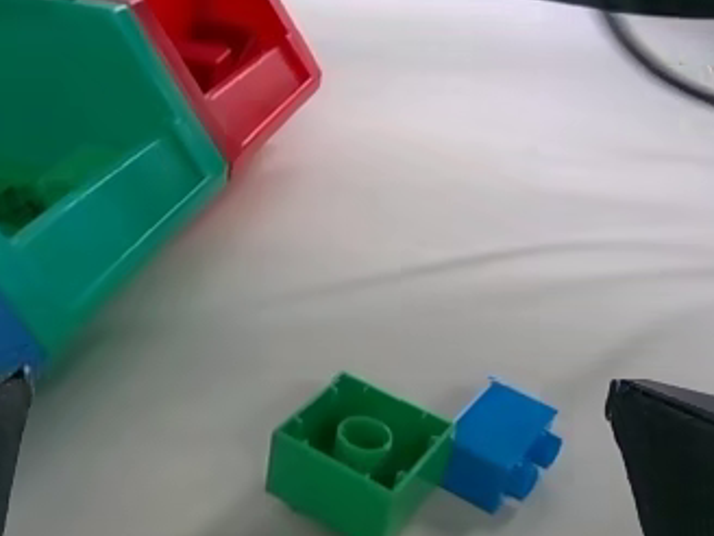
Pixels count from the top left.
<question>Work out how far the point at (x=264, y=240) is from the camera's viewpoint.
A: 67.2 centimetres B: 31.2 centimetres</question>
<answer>B</answer>
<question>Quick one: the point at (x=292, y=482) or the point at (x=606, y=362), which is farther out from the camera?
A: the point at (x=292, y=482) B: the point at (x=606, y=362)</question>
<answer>B</answer>
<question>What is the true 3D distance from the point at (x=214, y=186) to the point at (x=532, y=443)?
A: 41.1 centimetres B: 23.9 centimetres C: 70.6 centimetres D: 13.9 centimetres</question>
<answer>D</answer>
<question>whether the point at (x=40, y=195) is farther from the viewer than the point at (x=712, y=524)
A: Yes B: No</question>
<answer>A</answer>
